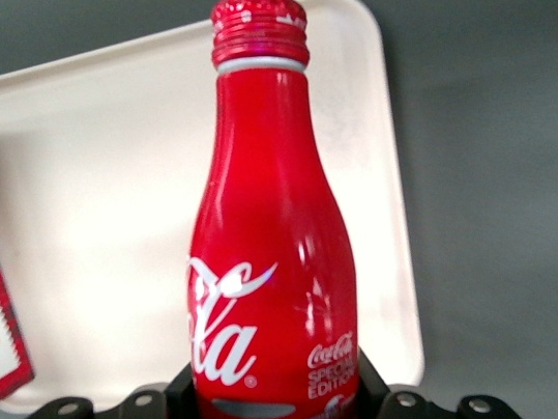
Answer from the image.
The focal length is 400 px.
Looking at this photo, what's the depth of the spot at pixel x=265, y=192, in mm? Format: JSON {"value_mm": 109}
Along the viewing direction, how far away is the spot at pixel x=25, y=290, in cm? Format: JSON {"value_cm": 34.3}
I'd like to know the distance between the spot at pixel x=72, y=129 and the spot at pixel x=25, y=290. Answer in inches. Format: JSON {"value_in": 5.7}
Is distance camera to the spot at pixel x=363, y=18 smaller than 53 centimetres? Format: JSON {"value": true}
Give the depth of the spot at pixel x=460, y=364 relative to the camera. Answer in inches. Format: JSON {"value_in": 10.1}
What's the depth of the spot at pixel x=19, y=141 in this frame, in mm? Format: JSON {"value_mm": 325}
